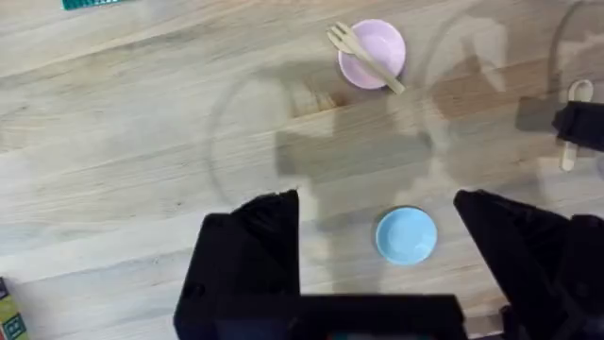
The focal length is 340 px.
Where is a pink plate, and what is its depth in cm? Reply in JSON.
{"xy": [380, 38], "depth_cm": 41.0}
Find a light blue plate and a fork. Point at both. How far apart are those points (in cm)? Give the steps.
Light blue plate: at (406, 232), depth ≈ 45.6 cm
Fork: at (343, 37), depth ≈ 40.4 cm
Difference in the image plane ≈ 25.5 cm
Depth difference = 45.6 - 40.4 = 5.2 cm
Straight-line distance = √(difference in the image plane² + depth difference²) = √(25.5² + 5.2²) = 26.0 cm
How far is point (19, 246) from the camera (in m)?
0.484
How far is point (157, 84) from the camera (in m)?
0.436
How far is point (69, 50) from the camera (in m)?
0.432
